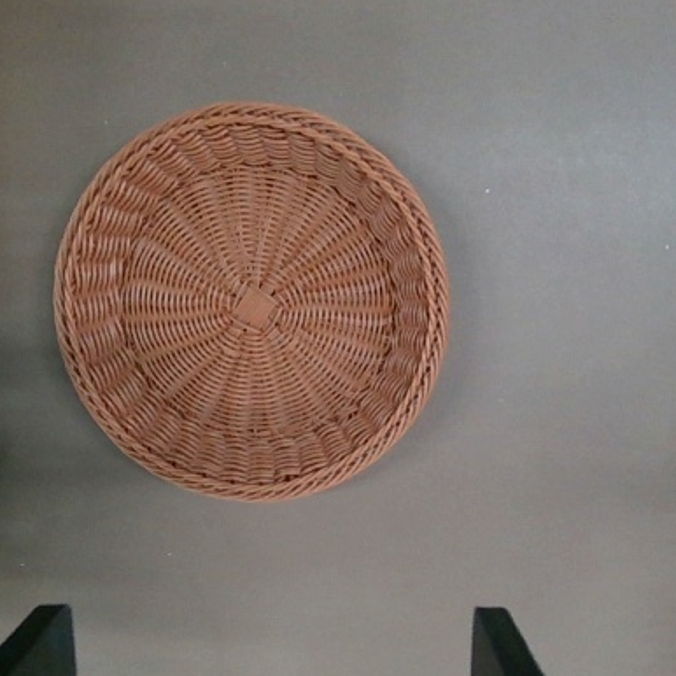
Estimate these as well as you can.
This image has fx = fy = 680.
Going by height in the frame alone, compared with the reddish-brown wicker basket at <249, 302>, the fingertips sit lower.
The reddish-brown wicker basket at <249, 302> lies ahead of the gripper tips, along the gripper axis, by 39.3 cm.
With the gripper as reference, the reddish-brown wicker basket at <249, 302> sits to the left.
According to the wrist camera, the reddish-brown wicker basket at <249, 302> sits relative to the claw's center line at 6.6 cm up.
